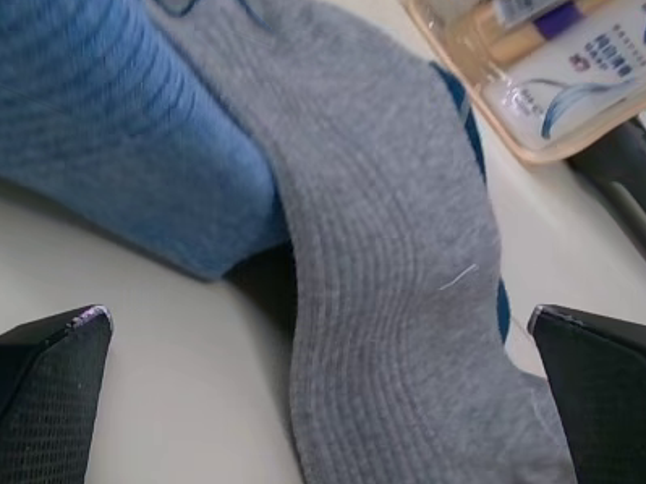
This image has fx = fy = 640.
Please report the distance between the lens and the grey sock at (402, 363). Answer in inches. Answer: 5.6
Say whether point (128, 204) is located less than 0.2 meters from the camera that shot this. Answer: Yes.
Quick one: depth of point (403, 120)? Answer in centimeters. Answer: 15.4
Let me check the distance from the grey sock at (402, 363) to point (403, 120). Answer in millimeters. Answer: 57
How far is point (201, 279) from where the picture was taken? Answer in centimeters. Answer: 13.1
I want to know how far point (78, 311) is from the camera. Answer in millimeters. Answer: 93
